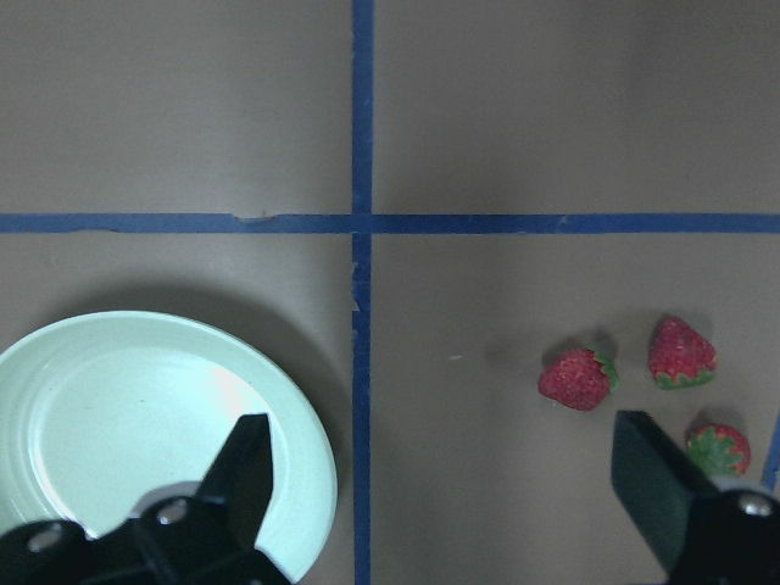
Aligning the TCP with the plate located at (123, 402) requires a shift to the left.
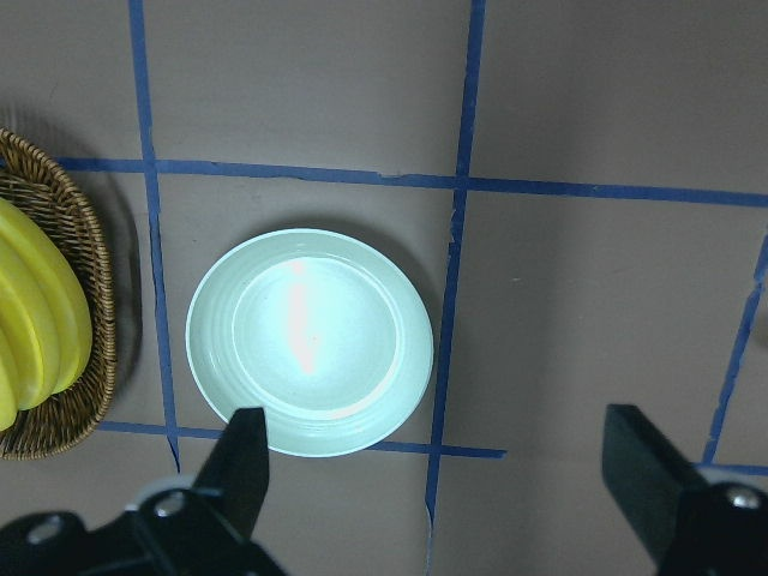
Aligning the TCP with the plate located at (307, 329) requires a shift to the left.
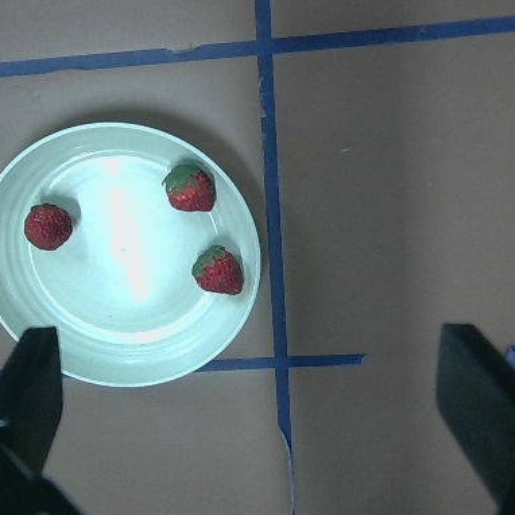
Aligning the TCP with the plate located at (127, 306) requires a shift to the left.
